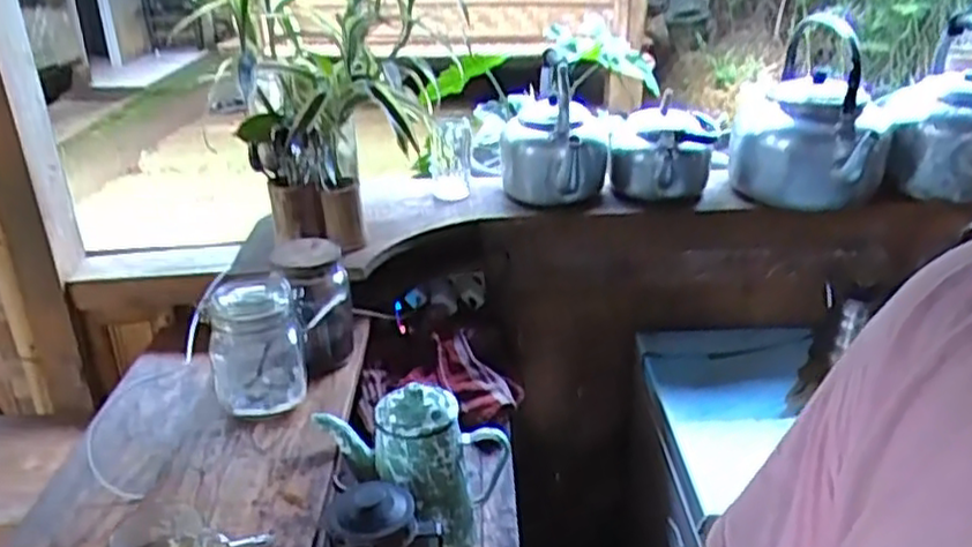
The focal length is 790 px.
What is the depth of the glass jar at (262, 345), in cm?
101.2
